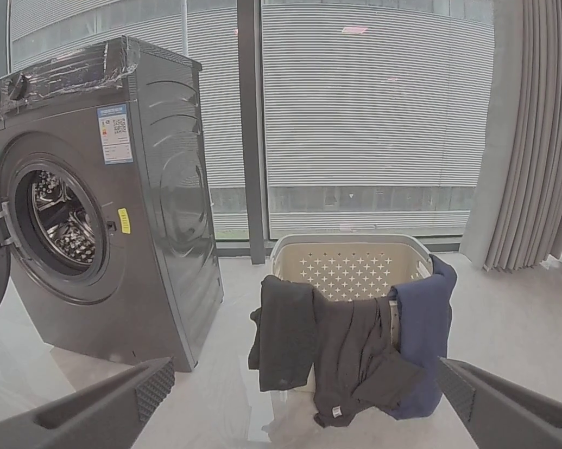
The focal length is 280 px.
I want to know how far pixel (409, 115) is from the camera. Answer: ~113.9 centimetres
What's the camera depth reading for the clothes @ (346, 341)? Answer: ~54.4 centimetres
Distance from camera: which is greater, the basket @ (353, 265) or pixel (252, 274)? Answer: pixel (252, 274)
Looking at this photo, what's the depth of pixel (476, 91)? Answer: ~105.3 centimetres
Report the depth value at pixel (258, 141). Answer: ~109.8 centimetres
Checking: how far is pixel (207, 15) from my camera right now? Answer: ~101.3 centimetres
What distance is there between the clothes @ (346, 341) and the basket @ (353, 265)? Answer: ~27.0 centimetres
